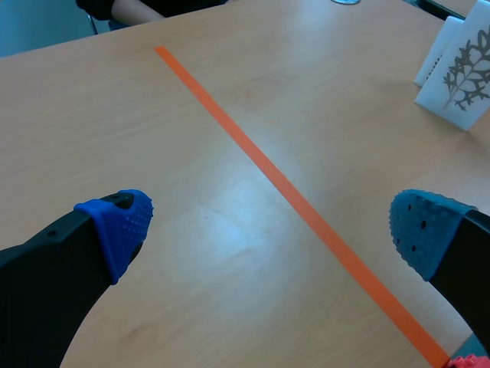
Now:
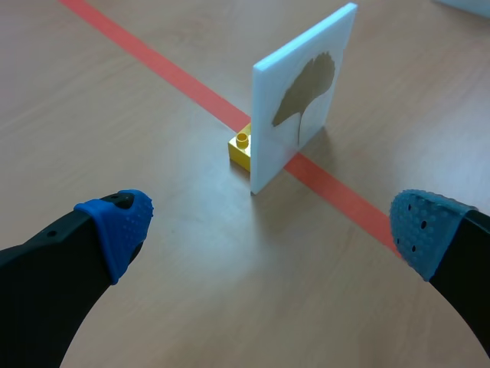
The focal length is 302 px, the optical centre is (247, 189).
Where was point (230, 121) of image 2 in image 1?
[256, 159]
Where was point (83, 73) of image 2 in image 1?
[170, 111]
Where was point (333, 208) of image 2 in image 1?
[308, 225]
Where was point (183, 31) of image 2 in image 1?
[239, 95]
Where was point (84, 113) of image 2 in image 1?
[167, 136]
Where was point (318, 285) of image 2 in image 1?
[287, 267]
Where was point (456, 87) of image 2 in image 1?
[415, 167]
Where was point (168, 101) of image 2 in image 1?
[220, 139]
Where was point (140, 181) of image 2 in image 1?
[193, 184]
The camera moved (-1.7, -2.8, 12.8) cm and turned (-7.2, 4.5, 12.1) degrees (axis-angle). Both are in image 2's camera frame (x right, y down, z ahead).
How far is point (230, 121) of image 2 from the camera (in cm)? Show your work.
In image 1: (256, 159)
Lens distortion: small
Corrected for the turn = (256, 159) rotated by (7.2, -4.5, -12.1) degrees = (222, 121)
Shift in x = 222 − 230 = -8 px, too small to triangulate
Depth by eye ≈ 25.0 cm
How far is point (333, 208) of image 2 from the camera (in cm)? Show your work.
In image 1: (308, 225)
Lens distortion: small
Corrected for the turn = (308, 225) rotated by (7.2, -4.5, -12.1) degrees = (286, 176)
Shift in x = 286 − 333 = -47 px
Pixels from centre = 286 − 247 = 39 px
Depth = (focal length × move right − pixels from centre × move ahead) / shift = (302 × (-1.7) − 39 × 12.8) / (-47) = (-513.4 − 499.2) / (-47) = -1012.6 / (-47) = 21.5 cm
